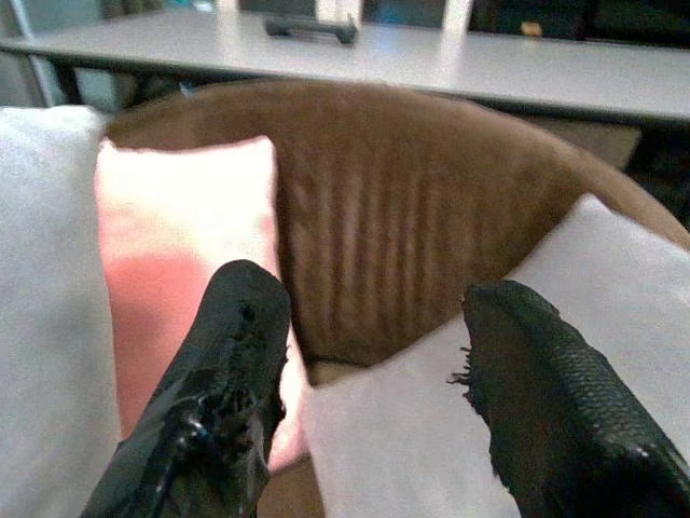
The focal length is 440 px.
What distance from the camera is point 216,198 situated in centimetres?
47.9

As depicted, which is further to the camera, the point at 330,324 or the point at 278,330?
the point at 330,324

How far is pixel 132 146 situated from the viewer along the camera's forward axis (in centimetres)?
55.1

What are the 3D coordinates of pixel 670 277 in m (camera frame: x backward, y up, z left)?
(-0.354, -0.019, -0.262)

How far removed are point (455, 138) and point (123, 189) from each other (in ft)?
1.30

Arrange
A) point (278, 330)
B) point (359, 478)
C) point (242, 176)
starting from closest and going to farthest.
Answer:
point (278, 330) → point (359, 478) → point (242, 176)

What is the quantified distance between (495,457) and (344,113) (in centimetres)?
55.8

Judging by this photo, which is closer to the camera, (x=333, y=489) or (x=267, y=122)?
(x=333, y=489)

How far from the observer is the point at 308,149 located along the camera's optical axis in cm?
58.6

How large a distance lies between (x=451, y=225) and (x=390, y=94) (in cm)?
20.5

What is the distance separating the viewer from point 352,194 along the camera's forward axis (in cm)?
58.6

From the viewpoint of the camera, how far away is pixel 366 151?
0.58m

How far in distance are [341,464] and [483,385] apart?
385 mm

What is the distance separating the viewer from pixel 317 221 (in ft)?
1.94

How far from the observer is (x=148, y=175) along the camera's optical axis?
1.473 ft

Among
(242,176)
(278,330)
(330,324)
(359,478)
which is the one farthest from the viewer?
(330,324)

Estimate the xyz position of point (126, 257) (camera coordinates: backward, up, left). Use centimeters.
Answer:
(-42.0, -0.3, 20.8)

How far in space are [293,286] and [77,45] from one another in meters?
0.61

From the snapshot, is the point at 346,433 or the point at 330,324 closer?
the point at 346,433

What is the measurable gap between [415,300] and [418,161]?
0.18m

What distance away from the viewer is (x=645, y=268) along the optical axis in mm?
370

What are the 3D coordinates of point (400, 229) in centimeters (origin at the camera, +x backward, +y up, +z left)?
(-58.0, 3.3, -7.3)

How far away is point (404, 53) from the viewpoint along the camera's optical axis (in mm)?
894
